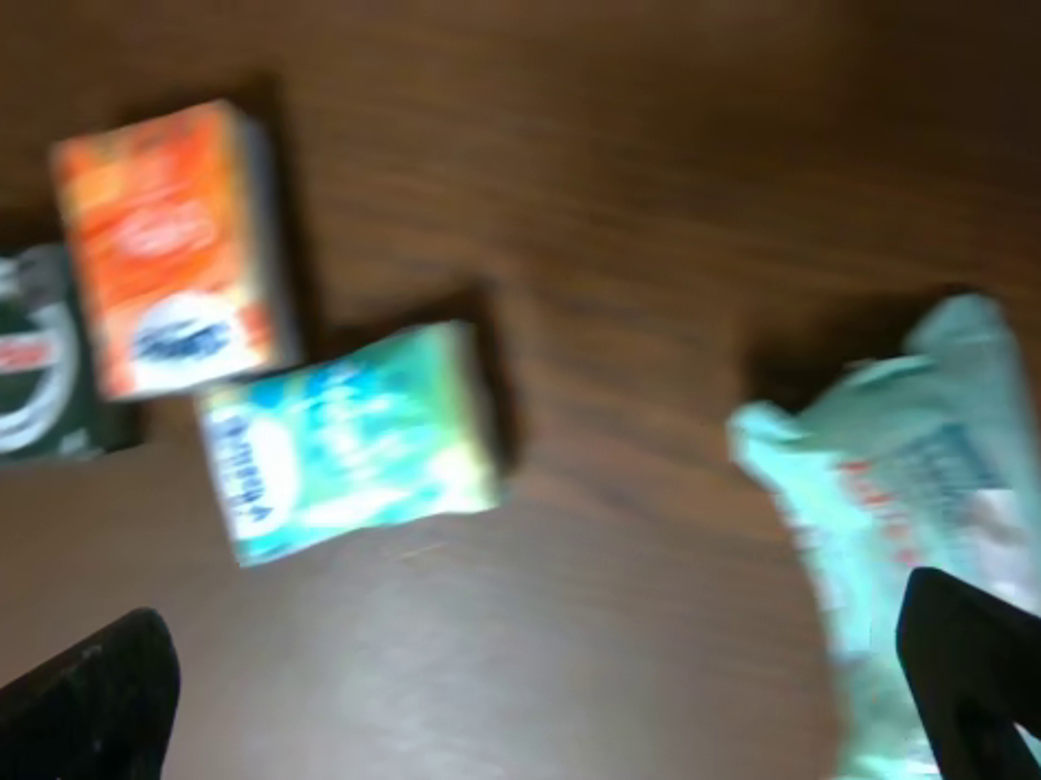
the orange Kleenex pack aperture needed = 0.056 m
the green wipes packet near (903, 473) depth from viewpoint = 0.166 m
